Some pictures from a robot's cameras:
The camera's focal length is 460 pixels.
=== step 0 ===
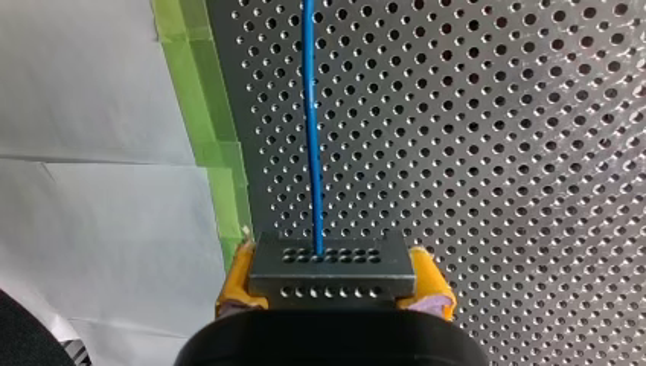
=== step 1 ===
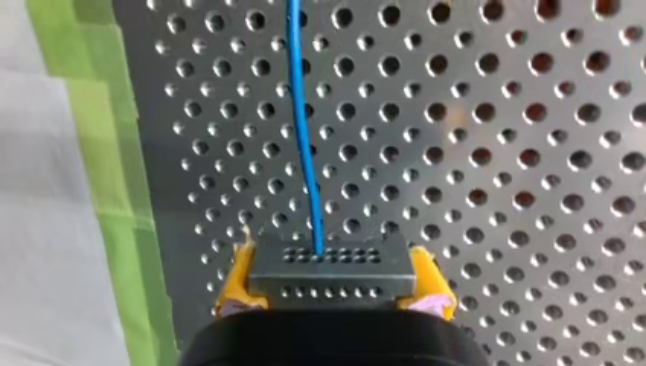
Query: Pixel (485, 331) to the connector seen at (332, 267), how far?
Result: 16.5 cm
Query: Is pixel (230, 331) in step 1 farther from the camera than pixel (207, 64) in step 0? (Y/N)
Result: N
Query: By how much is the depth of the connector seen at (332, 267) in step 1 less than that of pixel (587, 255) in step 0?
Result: 29.9 cm
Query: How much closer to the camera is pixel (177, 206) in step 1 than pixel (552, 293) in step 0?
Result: 17.8 cm
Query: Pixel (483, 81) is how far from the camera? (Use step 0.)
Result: 36.7 cm
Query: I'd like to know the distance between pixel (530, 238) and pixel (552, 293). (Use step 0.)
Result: 6.6 cm
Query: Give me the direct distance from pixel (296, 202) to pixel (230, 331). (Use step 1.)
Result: 16.4 cm
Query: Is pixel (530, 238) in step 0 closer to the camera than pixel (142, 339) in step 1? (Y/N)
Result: N
